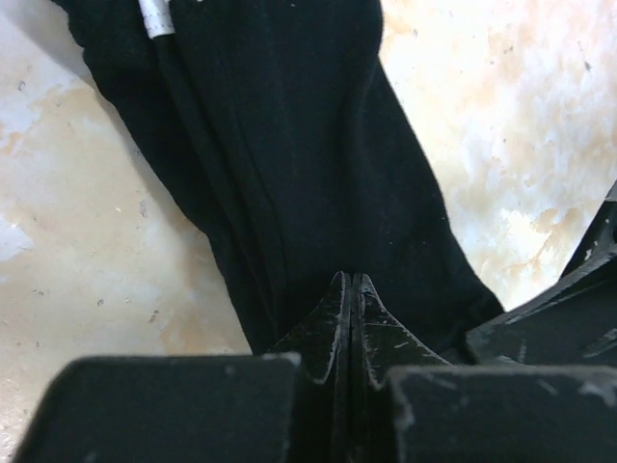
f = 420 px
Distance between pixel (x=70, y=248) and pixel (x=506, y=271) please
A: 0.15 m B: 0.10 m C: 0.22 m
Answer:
C
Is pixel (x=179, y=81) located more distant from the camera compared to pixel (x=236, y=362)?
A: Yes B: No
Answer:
A
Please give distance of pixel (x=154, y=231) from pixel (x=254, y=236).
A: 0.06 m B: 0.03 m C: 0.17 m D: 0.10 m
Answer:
B
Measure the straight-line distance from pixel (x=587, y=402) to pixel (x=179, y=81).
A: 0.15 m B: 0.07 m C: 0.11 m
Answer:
A
